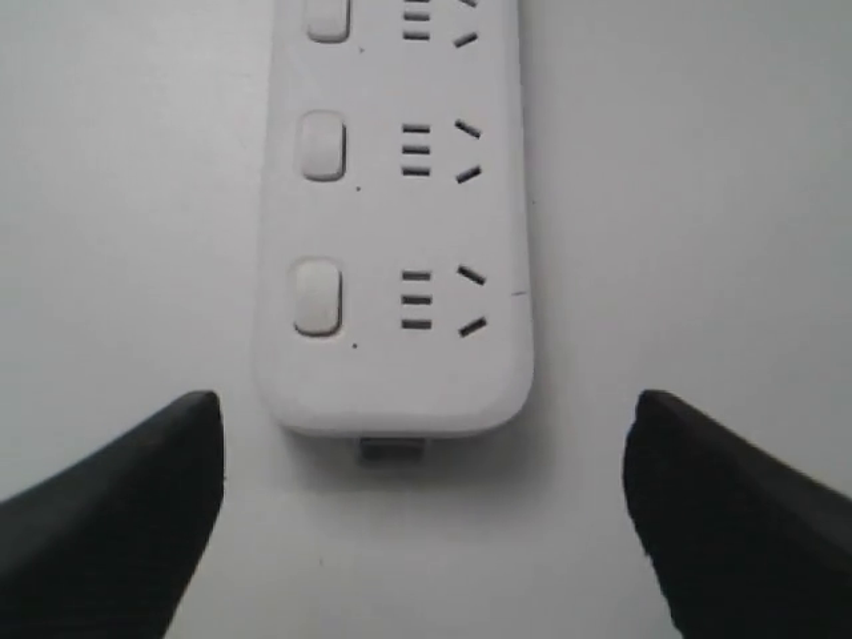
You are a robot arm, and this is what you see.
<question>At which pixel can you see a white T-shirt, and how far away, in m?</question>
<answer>I don't see any white T-shirt in this image.</answer>
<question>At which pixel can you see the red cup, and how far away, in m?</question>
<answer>There isn't a red cup in this view.</answer>
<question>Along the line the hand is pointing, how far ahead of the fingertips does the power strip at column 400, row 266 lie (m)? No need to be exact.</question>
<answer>0.06 metres</answer>
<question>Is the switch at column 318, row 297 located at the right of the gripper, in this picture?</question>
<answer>no</answer>
